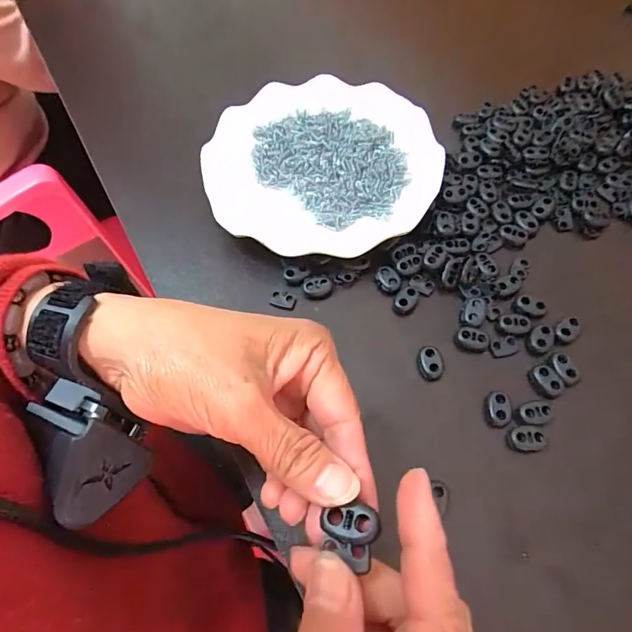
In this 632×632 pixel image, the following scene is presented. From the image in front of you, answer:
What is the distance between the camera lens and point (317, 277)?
0.308 metres

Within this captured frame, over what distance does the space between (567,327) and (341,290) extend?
15.1 cm

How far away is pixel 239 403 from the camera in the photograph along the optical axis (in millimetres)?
154

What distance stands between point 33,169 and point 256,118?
51.7 centimetres

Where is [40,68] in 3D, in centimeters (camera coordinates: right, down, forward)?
(-37.0, -33.2, 58.7)

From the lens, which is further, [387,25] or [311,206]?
[387,25]

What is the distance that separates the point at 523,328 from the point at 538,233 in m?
0.085

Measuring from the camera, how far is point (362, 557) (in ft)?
0.493

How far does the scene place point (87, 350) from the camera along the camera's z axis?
0.575 ft

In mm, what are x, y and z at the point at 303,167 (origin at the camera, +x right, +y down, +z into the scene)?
(-10, -119, 349)

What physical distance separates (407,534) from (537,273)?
0.234 m

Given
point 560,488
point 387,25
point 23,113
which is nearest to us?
point 560,488

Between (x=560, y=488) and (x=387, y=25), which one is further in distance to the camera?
(x=387, y=25)

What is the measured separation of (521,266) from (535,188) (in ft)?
0.237

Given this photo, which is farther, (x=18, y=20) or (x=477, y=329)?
(x=18, y=20)

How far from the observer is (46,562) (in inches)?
6.08

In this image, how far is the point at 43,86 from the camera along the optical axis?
2.000 ft

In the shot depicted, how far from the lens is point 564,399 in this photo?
27.0 cm

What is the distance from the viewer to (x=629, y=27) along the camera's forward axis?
46.1 cm

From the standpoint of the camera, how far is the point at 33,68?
0.585m

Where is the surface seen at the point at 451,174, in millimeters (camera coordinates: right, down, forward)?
(106, -111, 342)

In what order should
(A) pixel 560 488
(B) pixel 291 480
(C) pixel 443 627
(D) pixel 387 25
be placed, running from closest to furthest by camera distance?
(C) pixel 443 627 < (B) pixel 291 480 < (A) pixel 560 488 < (D) pixel 387 25

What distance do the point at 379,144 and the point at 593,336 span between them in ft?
0.690
